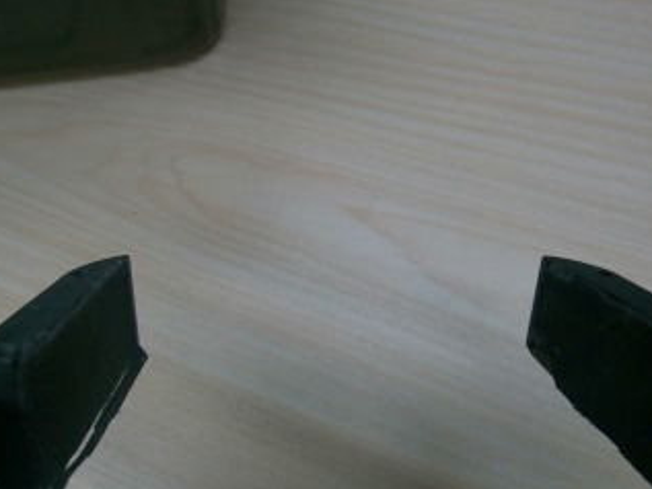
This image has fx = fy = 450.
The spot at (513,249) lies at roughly 15.2cm from the camera.
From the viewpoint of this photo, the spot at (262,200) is 16.1cm away.
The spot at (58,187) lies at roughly 16.3cm from the camera.
